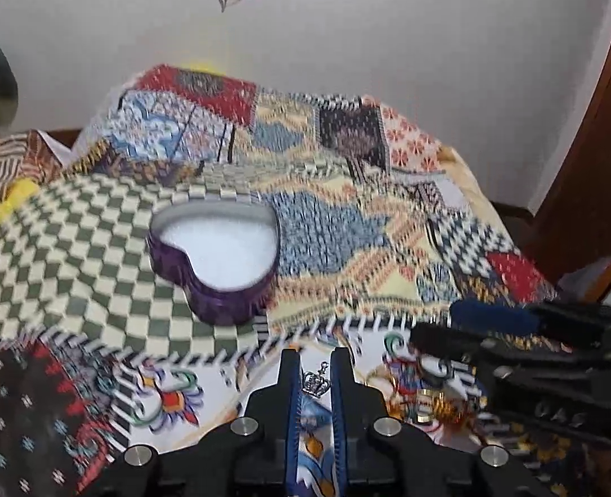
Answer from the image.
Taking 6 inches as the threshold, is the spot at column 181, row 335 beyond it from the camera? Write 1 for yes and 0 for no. 1
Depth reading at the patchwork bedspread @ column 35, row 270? Estimated at 7.7 inches.
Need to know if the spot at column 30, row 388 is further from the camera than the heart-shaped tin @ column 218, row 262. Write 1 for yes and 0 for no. 0
